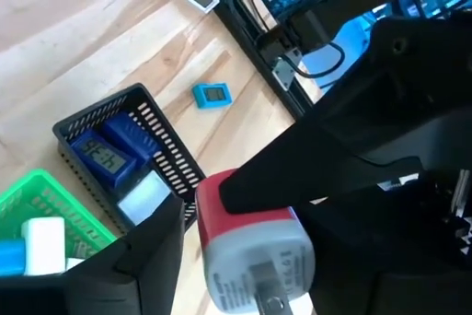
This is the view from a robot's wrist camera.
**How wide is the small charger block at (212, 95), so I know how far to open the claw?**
Around 3.7 centimeters.

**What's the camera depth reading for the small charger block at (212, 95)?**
Around 46.0 centimeters.

